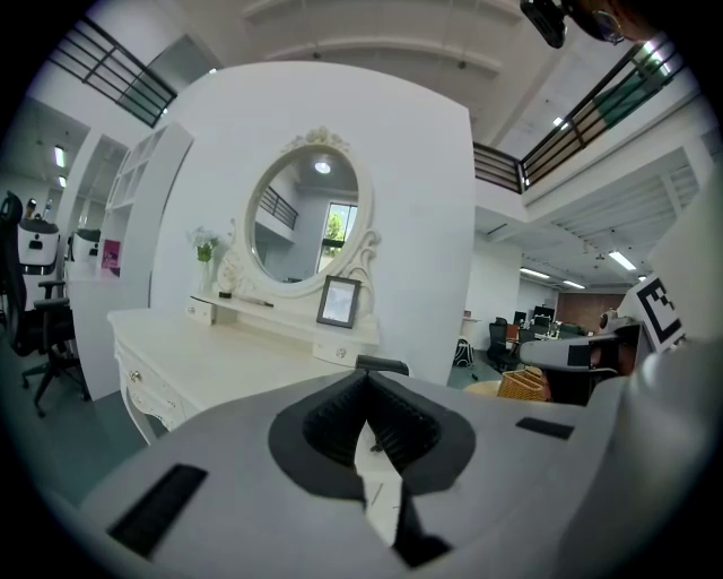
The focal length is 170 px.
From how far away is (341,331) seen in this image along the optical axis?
1.539 ft

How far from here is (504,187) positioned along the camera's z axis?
215.4 cm

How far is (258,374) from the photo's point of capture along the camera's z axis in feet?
1.049

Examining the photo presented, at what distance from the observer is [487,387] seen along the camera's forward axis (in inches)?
18.57

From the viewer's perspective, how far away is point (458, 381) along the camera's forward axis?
76.76 inches

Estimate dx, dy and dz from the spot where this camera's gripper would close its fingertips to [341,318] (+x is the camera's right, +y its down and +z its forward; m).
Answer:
(-0.077, 0.041, 0.409)

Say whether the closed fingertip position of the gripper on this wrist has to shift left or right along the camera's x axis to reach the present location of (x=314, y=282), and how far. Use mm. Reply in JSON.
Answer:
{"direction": "left", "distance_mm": 178}

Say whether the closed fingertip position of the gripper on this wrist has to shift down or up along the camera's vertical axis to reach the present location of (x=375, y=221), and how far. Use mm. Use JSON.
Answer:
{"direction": "up", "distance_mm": 304}

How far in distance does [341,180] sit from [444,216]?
431 mm

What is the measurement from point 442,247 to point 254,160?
96.1cm

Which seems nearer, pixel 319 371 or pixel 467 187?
pixel 319 371

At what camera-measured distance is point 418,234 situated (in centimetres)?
60.1

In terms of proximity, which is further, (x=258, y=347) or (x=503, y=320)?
(x=503, y=320)

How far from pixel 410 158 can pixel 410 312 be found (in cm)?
63.7

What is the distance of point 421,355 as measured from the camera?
0.587 meters

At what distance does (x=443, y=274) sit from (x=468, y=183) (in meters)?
0.421

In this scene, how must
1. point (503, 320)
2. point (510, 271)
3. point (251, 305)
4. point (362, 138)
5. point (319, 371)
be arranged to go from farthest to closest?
point (510, 271) > point (503, 320) > point (362, 138) > point (251, 305) > point (319, 371)

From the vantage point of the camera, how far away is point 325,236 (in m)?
0.628

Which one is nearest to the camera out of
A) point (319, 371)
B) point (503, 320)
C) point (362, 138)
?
point (319, 371)

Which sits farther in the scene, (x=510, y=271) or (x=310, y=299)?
(x=510, y=271)

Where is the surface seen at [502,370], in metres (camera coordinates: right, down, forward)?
(2.406, 1.443, 2.318)

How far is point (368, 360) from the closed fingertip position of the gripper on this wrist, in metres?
0.275

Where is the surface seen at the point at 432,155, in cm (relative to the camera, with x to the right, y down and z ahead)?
(29.5, -57.6, 60.2)

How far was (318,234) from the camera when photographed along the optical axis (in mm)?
634

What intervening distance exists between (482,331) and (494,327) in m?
0.419

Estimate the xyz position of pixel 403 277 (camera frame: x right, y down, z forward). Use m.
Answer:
(0.143, -0.037, 0.601)

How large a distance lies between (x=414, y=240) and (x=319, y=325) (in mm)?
442
